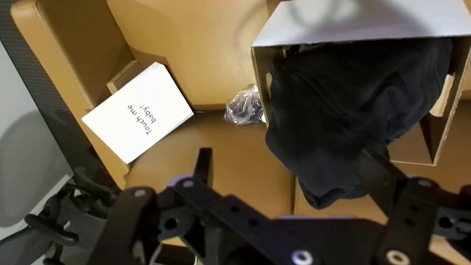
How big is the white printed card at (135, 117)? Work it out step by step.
Physical span ~ 30.1 cm
Endpoints: (104, 142), (176, 86)
Apparent span = sqrt((176 - 104)**2 + (142 - 86)**2) = 91 px
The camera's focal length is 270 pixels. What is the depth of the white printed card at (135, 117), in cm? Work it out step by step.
Distance from the camera = focal length * physical span / apparent span = 270 * 30.1 / 91 = 89.3 cm
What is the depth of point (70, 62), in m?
0.755
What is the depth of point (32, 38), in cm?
72.3
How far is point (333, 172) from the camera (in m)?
0.569
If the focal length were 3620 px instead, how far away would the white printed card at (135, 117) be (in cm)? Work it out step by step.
Distance from the camera = focal length * physical span / apparent span = 3620 * 30.1 / 91 = 1197.4 cm
